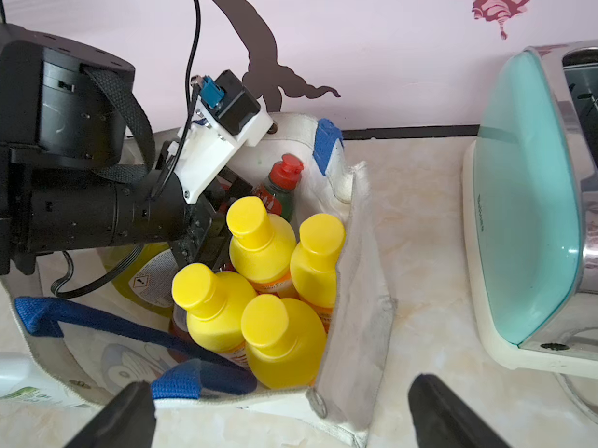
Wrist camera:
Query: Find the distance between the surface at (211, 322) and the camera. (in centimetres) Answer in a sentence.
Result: It's roughly 21.6cm from the lens.
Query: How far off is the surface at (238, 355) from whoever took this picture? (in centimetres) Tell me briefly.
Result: 22.7cm or so.
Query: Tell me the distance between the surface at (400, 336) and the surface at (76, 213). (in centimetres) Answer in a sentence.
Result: I get 34.7cm.
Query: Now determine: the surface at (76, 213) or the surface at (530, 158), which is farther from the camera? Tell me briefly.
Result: Probably the surface at (530, 158).
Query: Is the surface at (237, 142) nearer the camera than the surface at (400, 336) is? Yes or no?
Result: yes
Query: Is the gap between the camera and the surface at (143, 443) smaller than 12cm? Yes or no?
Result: yes
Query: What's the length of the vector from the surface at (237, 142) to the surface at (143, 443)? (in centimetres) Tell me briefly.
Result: Best guess: 20.9cm.
